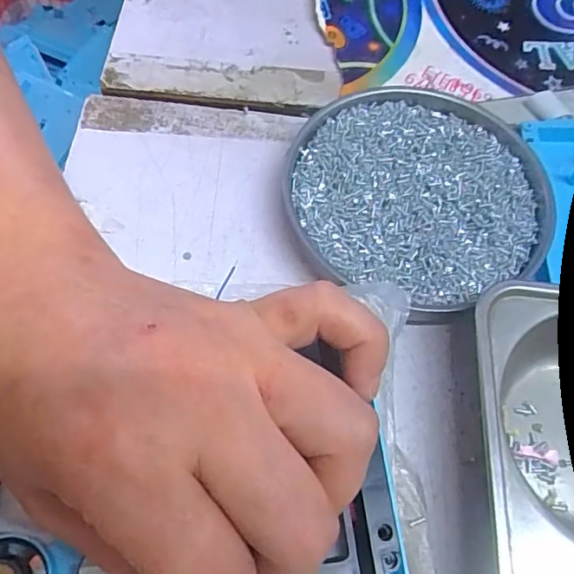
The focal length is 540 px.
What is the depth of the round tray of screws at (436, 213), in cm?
28.6
